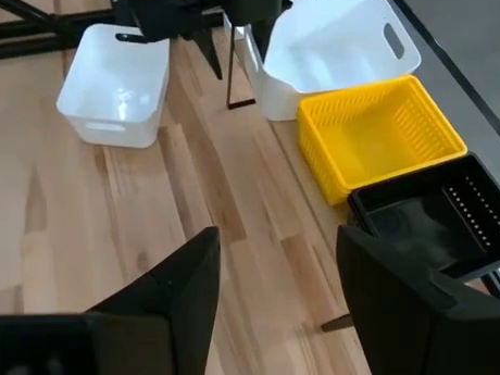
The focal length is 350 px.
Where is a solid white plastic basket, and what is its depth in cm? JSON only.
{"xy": [110, 99], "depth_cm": 61.2}
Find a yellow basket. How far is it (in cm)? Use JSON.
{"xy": [376, 130], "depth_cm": 43.9}
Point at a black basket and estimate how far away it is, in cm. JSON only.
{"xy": [439, 211], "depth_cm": 39.1}
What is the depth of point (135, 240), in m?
0.51
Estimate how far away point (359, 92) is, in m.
0.40
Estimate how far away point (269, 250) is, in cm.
52.6
